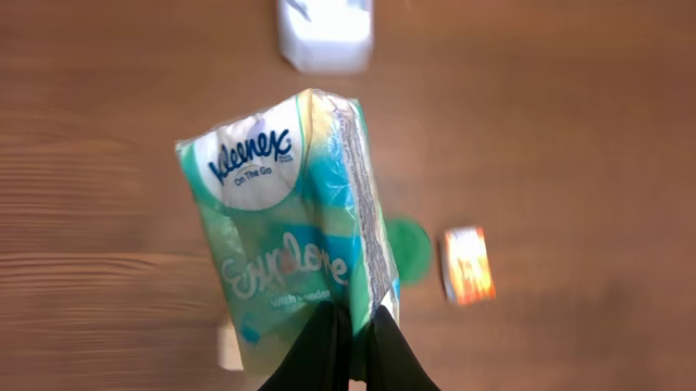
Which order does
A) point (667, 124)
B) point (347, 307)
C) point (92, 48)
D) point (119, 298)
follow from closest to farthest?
1. point (347, 307)
2. point (119, 298)
3. point (92, 48)
4. point (667, 124)

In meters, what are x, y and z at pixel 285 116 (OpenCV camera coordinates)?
(-0.016, -0.020, 0.089)

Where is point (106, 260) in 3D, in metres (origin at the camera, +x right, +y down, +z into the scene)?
(-0.255, 0.067, 0.367)

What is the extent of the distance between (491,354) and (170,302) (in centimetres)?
37.6

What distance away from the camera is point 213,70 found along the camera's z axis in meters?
0.417

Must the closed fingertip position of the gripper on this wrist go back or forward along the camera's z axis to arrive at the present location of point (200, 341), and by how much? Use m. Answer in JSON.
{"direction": "forward", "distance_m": 0.278}

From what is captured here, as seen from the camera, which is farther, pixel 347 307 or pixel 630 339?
pixel 630 339

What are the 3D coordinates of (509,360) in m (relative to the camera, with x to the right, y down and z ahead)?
(0.197, 0.202, 0.432)

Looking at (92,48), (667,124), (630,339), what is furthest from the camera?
(667,124)

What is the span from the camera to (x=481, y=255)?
1.367ft

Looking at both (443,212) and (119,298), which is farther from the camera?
(443,212)

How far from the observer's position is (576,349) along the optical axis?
1.477ft

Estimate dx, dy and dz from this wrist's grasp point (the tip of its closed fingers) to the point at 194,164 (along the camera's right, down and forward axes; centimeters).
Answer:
(-4.5, -4.3, 0.8)

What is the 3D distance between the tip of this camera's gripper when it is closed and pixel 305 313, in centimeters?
1.1

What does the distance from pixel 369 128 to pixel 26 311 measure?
40.9 centimetres

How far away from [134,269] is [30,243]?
0.337ft

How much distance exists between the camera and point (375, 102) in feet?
1.469

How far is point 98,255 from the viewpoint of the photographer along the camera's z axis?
0.366 meters

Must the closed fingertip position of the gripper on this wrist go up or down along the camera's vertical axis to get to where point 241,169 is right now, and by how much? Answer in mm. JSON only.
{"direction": "up", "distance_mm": 41}

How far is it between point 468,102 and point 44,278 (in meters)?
0.527

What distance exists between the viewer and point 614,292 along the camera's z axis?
472mm

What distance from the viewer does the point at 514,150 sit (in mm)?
475

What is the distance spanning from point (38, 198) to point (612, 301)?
0.700m

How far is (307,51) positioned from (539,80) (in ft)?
1.098

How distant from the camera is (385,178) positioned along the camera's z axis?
17.19 inches

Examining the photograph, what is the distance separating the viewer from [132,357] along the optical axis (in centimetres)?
35.9

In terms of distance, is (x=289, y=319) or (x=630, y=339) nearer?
(x=289, y=319)
